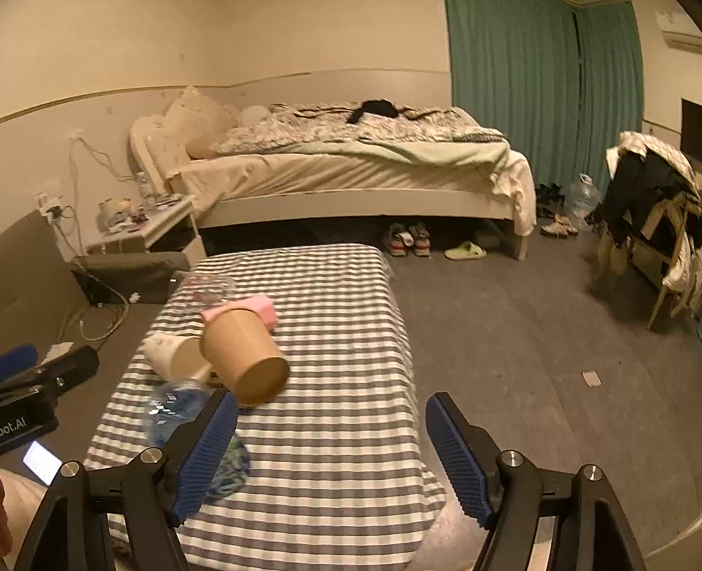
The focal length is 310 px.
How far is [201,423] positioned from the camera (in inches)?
3.15

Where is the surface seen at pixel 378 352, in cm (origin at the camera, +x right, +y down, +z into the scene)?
(3.6, 8.6, 38.8)

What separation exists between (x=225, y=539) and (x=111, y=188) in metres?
1.64

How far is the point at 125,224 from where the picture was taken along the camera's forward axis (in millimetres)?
1063

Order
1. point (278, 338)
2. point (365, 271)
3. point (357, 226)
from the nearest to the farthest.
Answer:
point (278, 338)
point (365, 271)
point (357, 226)

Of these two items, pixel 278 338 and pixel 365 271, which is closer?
pixel 278 338

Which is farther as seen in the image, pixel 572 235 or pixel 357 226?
pixel 572 235

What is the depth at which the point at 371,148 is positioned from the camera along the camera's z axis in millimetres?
1384

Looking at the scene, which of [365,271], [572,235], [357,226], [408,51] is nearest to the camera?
[365,271]

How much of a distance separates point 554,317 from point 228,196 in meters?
1.72

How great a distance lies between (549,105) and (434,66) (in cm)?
131.7

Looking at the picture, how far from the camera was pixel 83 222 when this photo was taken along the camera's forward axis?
0.99 meters

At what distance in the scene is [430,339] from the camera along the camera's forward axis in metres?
1.14

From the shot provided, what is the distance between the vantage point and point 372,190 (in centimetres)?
146.2

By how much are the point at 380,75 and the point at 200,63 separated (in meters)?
1.59

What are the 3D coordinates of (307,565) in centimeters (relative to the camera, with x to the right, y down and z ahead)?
(-3.2, 23.0, 17.5)

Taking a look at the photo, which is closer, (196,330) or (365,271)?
(196,330)

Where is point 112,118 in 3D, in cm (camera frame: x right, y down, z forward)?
(-121.1, -91.9, 107.8)

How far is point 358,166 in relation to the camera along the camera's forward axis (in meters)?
1.42

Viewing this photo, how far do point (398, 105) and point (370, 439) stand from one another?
238.0cm

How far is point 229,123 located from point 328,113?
895 mm

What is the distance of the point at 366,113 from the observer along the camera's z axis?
1.82 meters

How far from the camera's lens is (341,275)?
0.55m
